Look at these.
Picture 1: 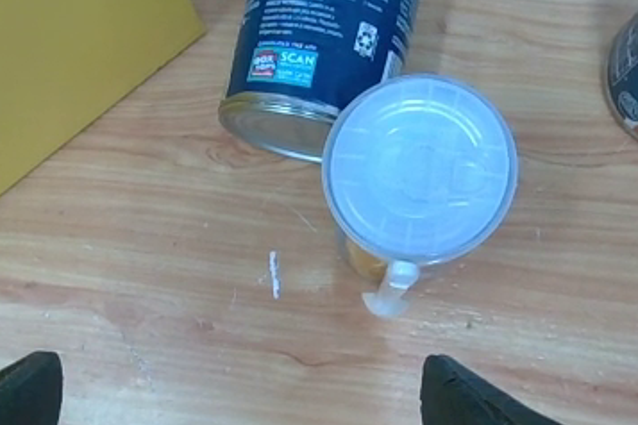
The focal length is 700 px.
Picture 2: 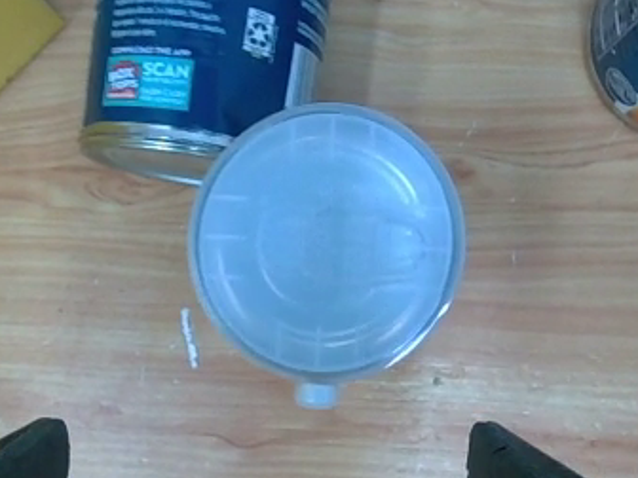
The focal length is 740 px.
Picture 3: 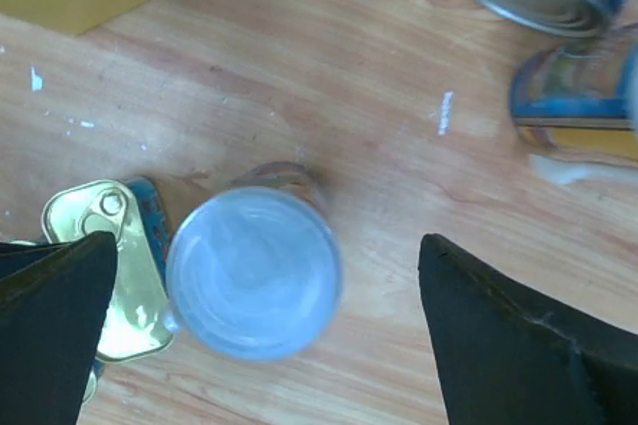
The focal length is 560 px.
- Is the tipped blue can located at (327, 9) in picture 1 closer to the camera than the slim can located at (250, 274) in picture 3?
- No.
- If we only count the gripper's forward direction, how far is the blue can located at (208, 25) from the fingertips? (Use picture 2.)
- 0.146 m.
